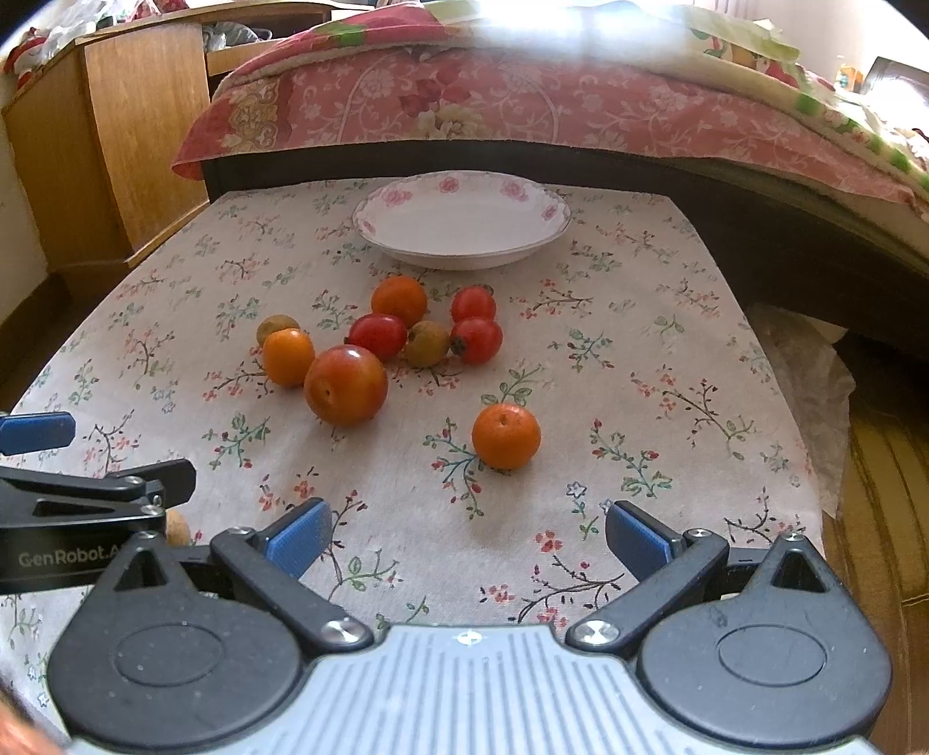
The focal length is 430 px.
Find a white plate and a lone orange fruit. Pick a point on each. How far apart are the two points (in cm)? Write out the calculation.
White plate: at (407, 192), depth ≈ 38.2 cm
Lone orange fruit: at (506, 436), depth ≈ 19.7 cm
Gap in the image plane ≈ 23.3 cm
Depth gap = 38.2 − 19.7 = 18.5 cm
Straight-line distance = √(gap in the image plane² + depth gap²) = √(23.3² + 18.5²) = 29.8 cm
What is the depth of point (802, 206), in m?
0.381
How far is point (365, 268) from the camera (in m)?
0.333
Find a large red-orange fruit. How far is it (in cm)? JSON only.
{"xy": [346, 384], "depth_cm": 20.2}
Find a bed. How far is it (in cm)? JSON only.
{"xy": [523, 99], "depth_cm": 38.2}
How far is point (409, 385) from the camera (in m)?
0.246
